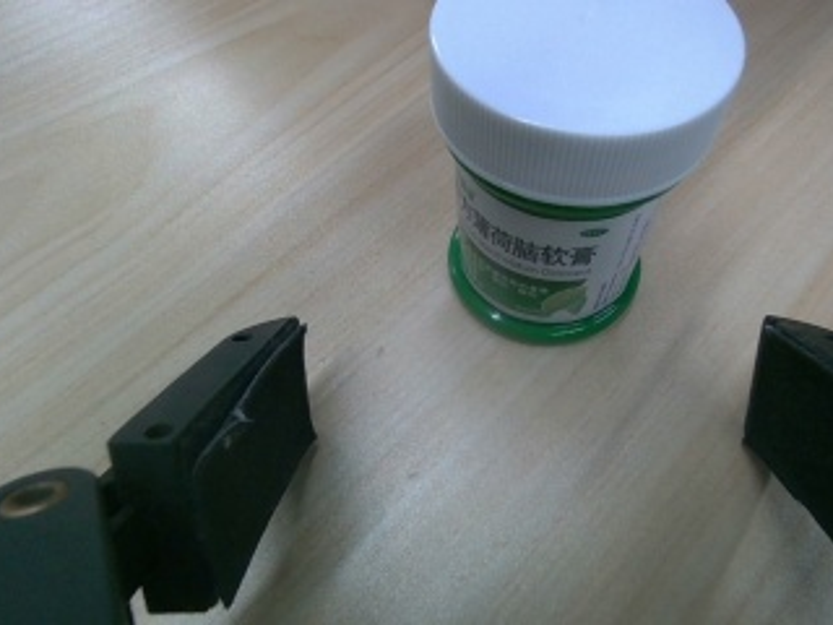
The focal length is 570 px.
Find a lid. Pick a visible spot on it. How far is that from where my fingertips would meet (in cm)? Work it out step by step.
Where the fingertips would meet: at (522, 350), depth ≈ 11.4 cm
Lid: at (581, 84), depth ≈ 6.6 cm
Forward = object depth − fingertip depth = 6.6 − 11.4 = -4.8 cm
Right of the fingertips ≈ 0.3 cm
Down from the fingertips ≈ -3.4 cm
Distance = √(forward² + right² + down²) = √((-4.8)² + 0.3² + (-3.4)²) = 5.9 cm
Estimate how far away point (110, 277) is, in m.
0.117
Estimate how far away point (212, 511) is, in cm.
6.3
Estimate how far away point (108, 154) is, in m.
0.133
